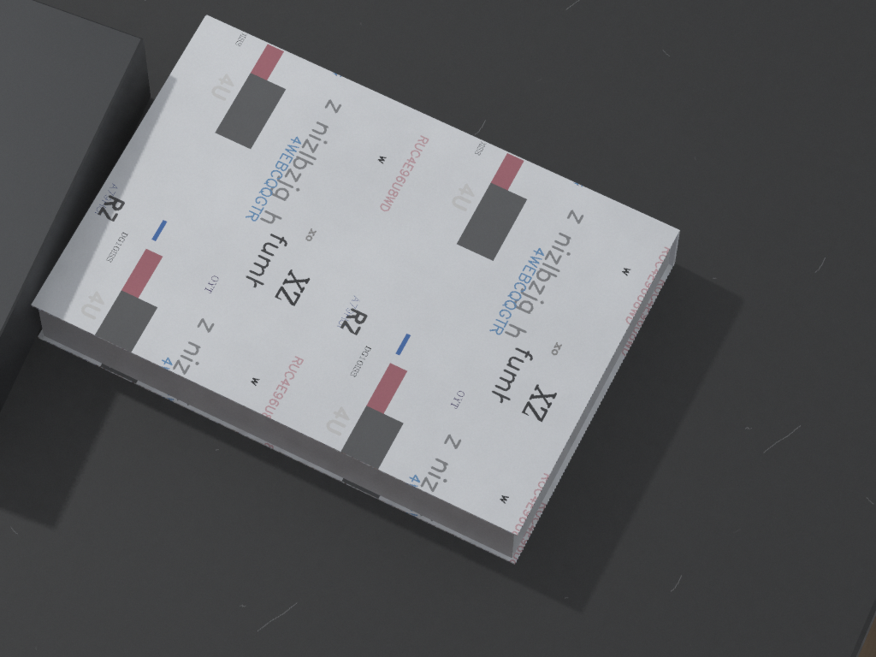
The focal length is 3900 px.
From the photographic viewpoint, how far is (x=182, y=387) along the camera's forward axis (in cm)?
155.4

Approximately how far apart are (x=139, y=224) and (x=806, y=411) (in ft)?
0.915

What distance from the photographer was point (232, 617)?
1.532 metres

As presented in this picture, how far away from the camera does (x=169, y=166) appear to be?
1577 mm

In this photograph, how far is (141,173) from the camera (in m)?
1.575

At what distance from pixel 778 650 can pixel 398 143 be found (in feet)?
0.842

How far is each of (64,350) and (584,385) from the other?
8.40 inches

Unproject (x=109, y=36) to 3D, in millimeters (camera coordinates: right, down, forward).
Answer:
(-133, -118, 1578)

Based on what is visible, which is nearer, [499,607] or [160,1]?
[499,607]

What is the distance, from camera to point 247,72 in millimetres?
1594

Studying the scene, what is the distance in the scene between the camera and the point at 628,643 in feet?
5.018

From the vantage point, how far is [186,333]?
1547 mm

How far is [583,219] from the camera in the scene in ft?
5.147

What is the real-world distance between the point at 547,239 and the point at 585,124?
7.8cm

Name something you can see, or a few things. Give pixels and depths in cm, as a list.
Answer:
- book [358,287]: 155.6 cm

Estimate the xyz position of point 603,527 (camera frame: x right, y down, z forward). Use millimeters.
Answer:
(66, 79, 1549)
